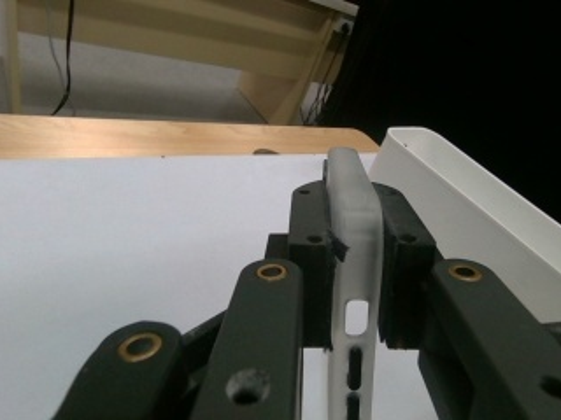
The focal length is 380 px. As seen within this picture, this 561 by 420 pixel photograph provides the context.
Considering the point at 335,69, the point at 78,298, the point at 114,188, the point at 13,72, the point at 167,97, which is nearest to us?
the point at 78,298

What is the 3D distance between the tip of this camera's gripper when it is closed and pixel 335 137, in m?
0.533

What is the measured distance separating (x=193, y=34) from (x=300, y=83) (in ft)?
1.872

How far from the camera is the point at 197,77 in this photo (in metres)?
2.391

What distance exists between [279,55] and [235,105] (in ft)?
1.920

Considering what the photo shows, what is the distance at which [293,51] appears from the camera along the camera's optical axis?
5.824 ft

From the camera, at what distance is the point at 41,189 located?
296 mm

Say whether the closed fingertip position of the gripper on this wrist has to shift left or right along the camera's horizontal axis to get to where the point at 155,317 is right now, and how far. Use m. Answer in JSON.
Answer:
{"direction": "left", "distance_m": 0.096}

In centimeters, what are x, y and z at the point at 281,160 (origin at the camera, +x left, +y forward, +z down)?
(-0.2, 45.8, -6.0)

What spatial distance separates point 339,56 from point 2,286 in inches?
71.55

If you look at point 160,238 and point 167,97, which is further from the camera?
point 167,97

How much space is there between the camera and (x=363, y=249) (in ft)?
0.278

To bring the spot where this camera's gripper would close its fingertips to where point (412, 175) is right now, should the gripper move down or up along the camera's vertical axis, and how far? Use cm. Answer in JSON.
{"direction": "up", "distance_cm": 3.5}

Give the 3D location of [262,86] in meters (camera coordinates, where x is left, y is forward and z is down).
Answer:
(0.106, 2.287, -0.739)

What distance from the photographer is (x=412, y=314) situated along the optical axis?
8.2 centimetres

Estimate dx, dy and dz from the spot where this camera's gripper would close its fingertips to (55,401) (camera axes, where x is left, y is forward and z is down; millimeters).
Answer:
(128, 83, 93)

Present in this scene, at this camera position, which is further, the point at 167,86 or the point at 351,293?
the point at 167,86

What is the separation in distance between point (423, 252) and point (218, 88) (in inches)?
96.84

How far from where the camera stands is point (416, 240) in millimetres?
79

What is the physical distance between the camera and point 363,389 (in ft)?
0.306

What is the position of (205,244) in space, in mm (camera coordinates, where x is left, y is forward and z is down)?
(59, 311, 27)

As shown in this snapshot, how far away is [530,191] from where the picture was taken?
42.76 inches

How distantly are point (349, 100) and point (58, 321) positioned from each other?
151.1cm

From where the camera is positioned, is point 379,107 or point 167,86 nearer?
point 379,107

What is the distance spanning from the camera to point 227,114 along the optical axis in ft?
7.058

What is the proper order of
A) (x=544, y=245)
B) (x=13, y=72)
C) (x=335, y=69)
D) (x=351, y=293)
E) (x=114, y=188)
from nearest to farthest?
(x=351, y=293), (x=114, y=188), (x=544, y=245), (x=13, y=72), (x=335, y=69)

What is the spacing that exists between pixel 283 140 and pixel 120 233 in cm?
31.1
